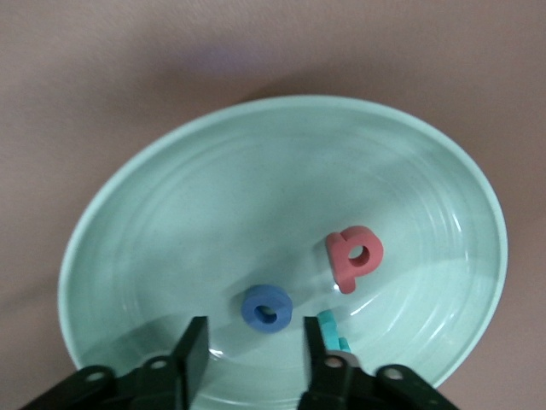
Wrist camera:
**Question:** In terms of depth, which comes first from the camera: point column 46, row 323 or point column 137, row 14? Reply in plain English.
**Answer:** Of point column 46, row 323 and point column 137, row 14, the lower depth value goes to point column 137, row 14.

**Question:** What is the depth value of point column 87, row 135? Reply in plain English.
**Answer:** Point column 87, row 135 is at a depth of 5.1 inches.

**Question:** From the camera's viewpoint, is point column 413, row 20 closer in than point column 439, row 219? Write 1 for yes and 0 for no.
**Answer:** 1

